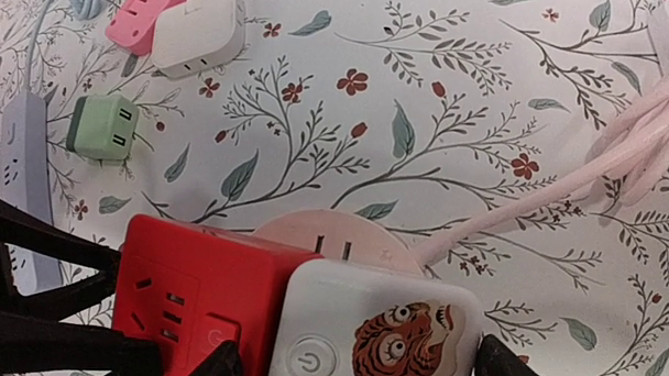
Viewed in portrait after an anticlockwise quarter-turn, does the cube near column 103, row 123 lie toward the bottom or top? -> Bottom.
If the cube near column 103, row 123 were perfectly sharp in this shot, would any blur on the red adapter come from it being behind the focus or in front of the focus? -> In front of the focus.
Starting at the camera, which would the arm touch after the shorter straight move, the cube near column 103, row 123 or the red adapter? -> The red adapter.
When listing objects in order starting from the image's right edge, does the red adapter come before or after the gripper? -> After.
